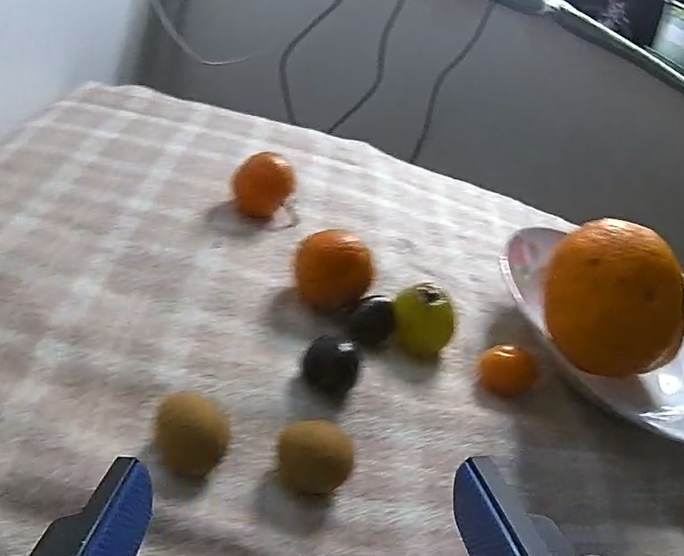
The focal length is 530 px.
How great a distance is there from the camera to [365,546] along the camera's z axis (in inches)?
6.37

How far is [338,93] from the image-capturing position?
65.4 centimetres

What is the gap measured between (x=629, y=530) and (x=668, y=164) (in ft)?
2.327

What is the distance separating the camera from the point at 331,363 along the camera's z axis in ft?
0.676

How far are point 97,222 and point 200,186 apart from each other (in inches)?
2.88

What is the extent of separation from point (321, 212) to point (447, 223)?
9.9 cm

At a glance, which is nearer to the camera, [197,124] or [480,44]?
[197,124]

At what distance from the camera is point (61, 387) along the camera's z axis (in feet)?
0.558

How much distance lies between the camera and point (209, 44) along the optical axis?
2.052 feet

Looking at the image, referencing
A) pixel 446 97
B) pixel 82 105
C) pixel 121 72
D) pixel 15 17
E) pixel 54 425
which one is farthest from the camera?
pixel 446 97

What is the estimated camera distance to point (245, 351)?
0.217 meters

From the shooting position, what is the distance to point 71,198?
0.262 m

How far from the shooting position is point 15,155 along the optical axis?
0.916ft

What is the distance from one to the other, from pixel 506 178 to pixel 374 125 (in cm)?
21.0

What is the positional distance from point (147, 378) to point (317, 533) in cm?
8.5

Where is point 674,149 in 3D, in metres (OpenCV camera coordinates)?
(0.520, -0.211, 0.701)

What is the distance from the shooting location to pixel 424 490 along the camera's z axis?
0.617ft

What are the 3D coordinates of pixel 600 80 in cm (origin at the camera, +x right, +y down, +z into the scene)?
(36.3, -28.2, 64.9)

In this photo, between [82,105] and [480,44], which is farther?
[480,44]

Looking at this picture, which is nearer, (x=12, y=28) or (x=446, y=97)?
(x=12, y=28)

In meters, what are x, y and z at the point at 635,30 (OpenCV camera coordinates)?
(0.819, -0.698, 1.202)

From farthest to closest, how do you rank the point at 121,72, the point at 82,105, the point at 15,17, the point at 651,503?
the point at 121,72 > the point at 82,105 > the point at 15,17 > the point at 651,503

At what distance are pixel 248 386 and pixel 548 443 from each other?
0.464 feet
